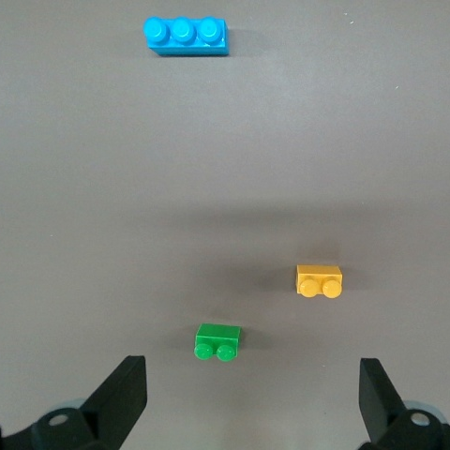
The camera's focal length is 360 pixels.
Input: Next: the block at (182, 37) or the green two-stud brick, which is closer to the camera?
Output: The block
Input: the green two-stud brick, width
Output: 0.063m
